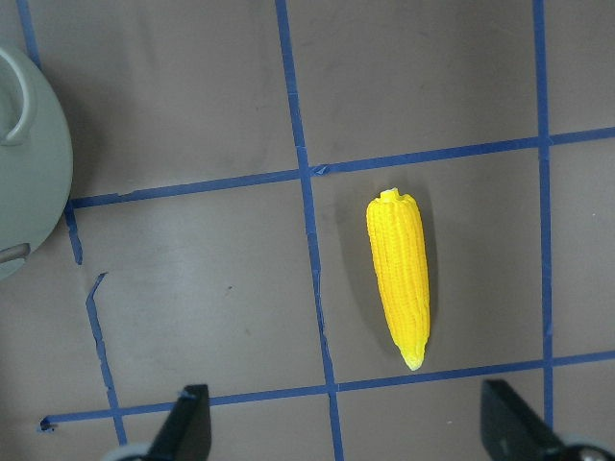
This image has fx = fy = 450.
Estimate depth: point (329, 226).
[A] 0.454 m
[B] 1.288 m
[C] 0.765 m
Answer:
A
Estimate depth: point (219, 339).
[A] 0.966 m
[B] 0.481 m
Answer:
B
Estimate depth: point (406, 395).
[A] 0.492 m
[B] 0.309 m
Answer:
A
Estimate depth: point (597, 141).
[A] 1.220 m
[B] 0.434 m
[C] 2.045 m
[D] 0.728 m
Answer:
B
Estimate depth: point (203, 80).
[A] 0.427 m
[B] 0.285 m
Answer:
A
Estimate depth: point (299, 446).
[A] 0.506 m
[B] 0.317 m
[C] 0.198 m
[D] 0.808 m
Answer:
A
